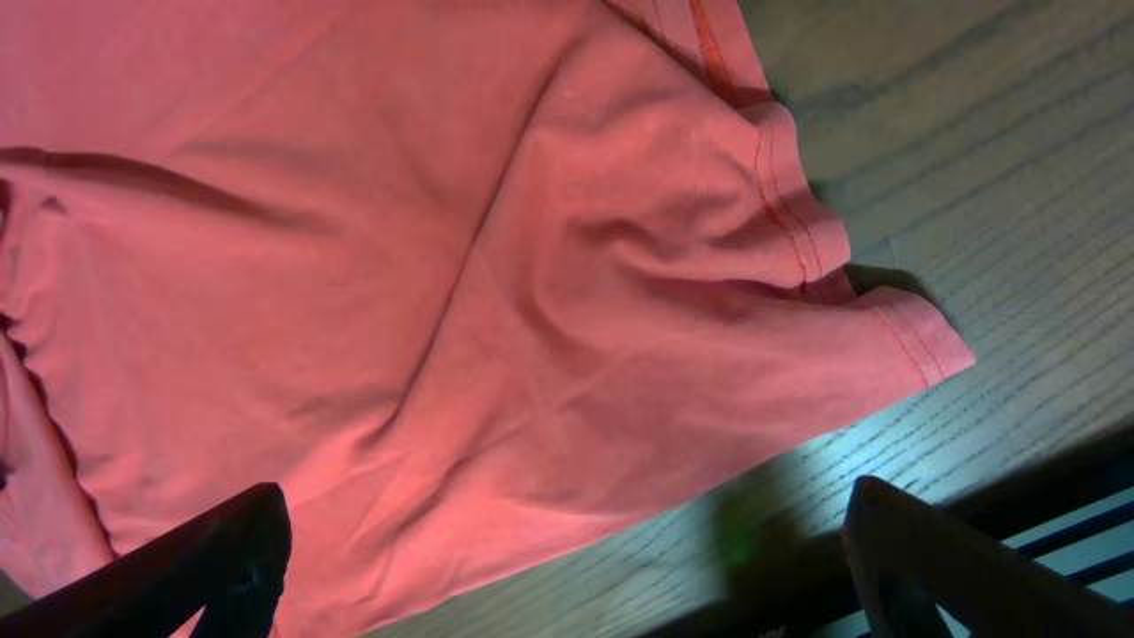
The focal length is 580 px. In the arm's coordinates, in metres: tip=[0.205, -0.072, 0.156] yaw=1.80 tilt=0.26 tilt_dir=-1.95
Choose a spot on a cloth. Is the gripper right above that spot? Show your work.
Cloth: at (422, 241)
Where the gripper would land: (646, 292)
Gap right in the picture ≈ -0.106 m
Gap up in the picture ≈ 0.018 m
Picture right, in the arm's axes = (cos(yaw), sin(yaw)) = (cos(1.80), sin(1.80)) = (-0.227, 0.974)
Picture up, in the arm's axes = (-sin(yaw), cos(yaw)) = (-0.974, -0.227)
Move = gap right × picture right + gap up × picture up = -0.106 × (-0.227, 0.974) + 0.018 × (-0.974, -0.227) = (0.007, -0.107) m
New position = tip + move = (0.205, -0.072) + (0.007, -0.107) = (0.212, -0.179) m
Length of the move = √(0.007² + (-0.107)²) = 0.107 m
Lined up (within 0.02 m)? 0.107 ≥ 0.02, so no
